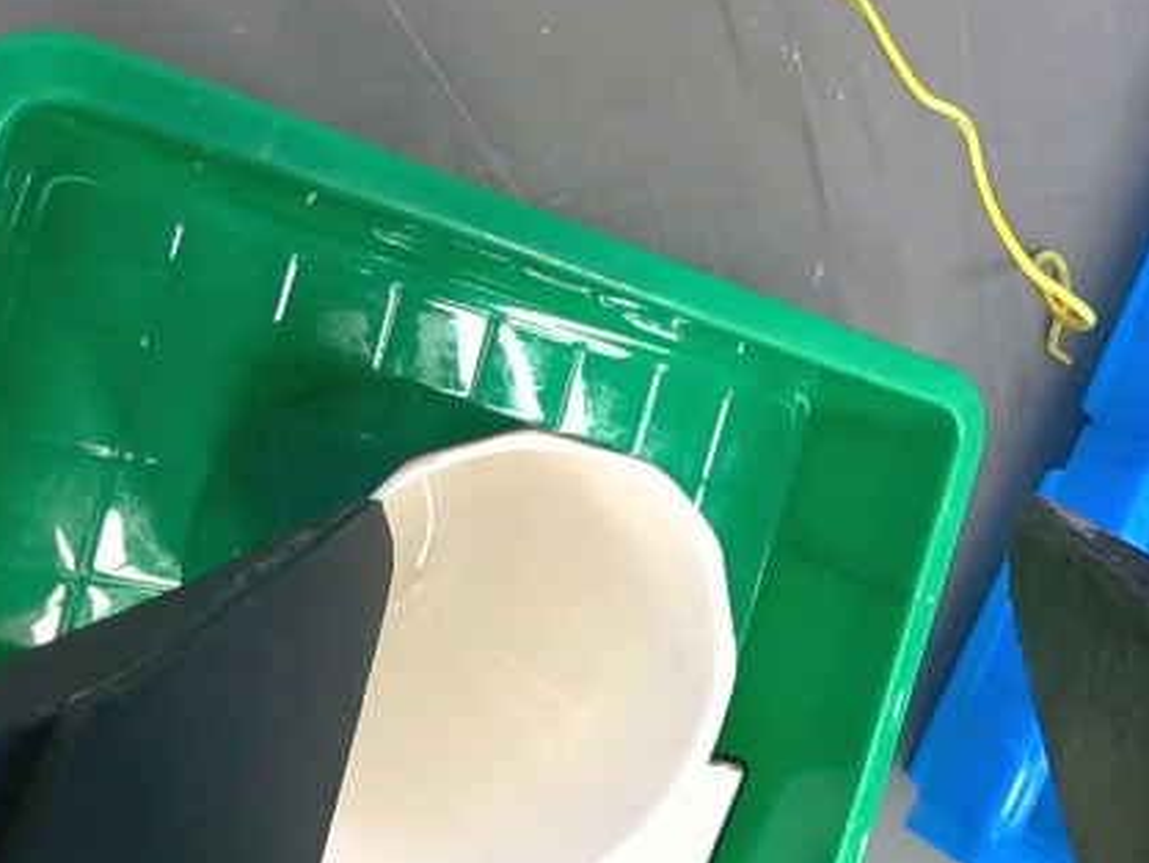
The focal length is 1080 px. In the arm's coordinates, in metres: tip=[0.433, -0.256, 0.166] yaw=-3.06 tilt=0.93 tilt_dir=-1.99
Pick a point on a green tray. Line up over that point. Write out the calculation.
Green tray: pixel (139, 260)
Going straight down, the gripper lands at: (593, 493)
Offset right in the picture: about -0.056 m
Offset up in the picture: about 0.040 m
Picture right, in the arm's axes = (cos(yaw), sin(yaw)) = (cos(-3.06), sin(-3.06)) = (-0.997, -0.082)
Picture up, in the arm's axes = (-sin(yaw), cos(yaw)) = (0.082, -0.997)
Move = offset right * picture right + offset up * picture up = -0.056 * (-0.997, -0.082) + 0.040 * (0.082, -0.997) = (0.059, -0.035) m
New position = tip + move = (0.433, -0.256) + (0.059, -0.035) = (0.492, -0.291) m
Distance to move = sqrt(0.059^2 + (-0.035)^2) = 0.069 m
Lined up to begin with (within 0.02 m)? 0.069 >= 0.02, so no
